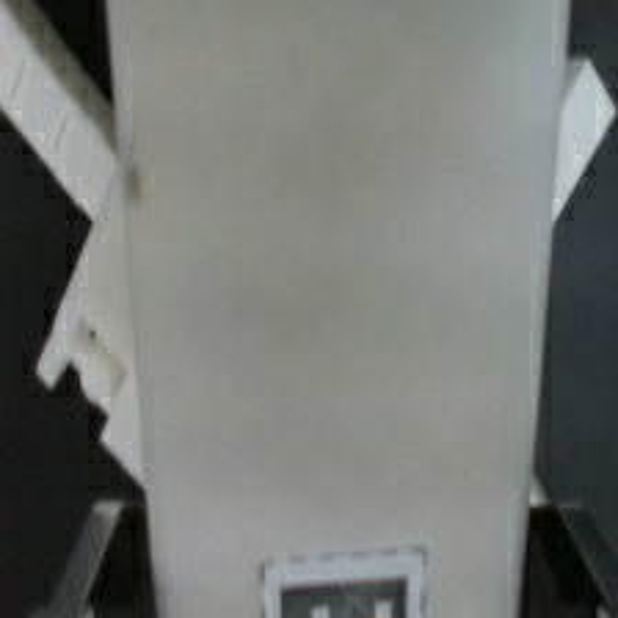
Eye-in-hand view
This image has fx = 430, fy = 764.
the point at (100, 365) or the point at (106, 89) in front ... The point at (100, 365)
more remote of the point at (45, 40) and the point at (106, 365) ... The point at (45, 40)
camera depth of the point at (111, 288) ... 0.09 m
